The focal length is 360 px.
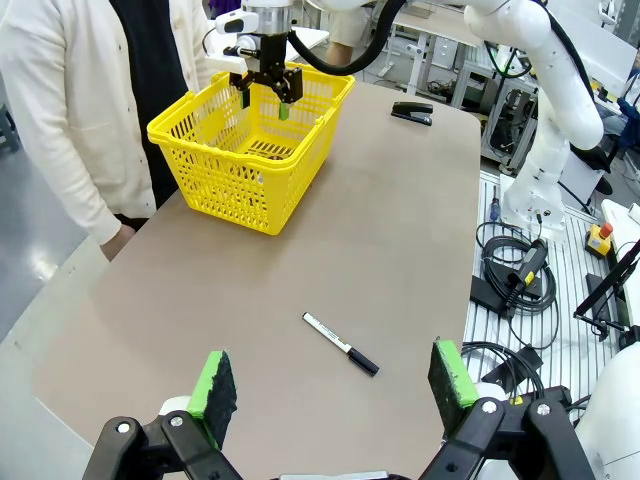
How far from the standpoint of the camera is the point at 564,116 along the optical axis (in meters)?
0.646

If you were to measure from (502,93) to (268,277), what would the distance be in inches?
86.63

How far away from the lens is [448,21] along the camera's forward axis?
7.267 feet

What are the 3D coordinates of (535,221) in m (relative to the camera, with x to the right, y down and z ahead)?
(0.613, -0.062, 0.894)

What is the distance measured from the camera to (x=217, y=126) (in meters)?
0.684

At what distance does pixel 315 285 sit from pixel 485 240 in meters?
0.540

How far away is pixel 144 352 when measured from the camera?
0.472m

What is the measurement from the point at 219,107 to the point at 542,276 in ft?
2.821

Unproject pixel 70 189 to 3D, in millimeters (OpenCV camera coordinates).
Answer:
(-433, -94, 524)

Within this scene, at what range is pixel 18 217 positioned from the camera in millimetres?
1786

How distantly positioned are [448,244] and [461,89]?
77.52 inches

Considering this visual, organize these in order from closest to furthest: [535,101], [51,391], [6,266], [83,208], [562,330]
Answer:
[51,391], [83,208], [562,330], [6,266], [535,101]

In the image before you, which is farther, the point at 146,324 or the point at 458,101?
the point at 458,101

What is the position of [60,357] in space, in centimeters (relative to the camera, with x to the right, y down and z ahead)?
(-40.1, 17.8, 44.2)

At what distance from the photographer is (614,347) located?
667 millimetres

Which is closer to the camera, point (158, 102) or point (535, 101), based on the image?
point (158, 102)

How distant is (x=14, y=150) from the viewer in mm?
2245

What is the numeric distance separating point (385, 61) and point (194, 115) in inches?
139.67

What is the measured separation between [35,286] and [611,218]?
8.384 feet

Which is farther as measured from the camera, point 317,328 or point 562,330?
point 562,330

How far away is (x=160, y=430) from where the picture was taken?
92 mm

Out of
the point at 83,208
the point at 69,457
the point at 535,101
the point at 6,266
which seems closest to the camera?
the point at 83,208

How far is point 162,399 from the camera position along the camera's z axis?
0.430 metres
